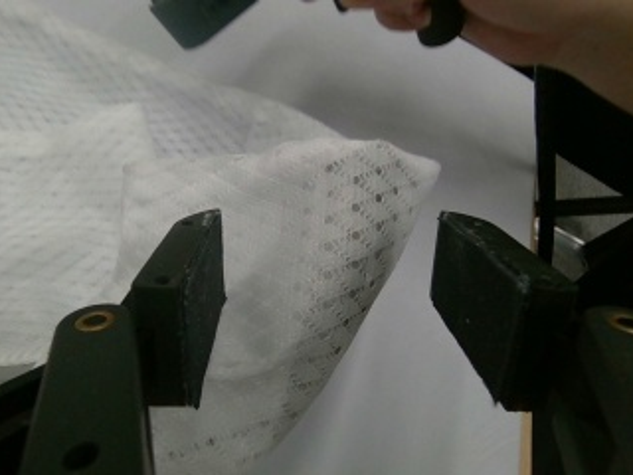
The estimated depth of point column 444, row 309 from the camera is 0.10 m.
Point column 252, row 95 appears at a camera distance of 0.25 m.
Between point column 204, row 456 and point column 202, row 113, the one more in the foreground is point column 204, row 456.
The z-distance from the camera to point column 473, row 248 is 0.09 m.
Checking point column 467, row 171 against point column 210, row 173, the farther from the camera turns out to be point column 467, row 171.
